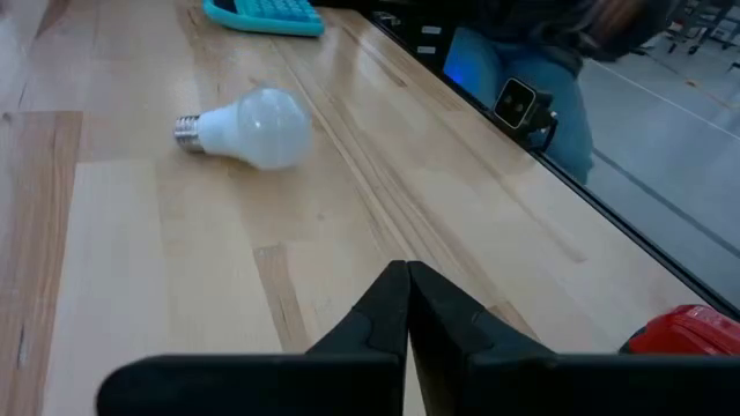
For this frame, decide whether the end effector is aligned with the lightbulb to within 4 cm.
no
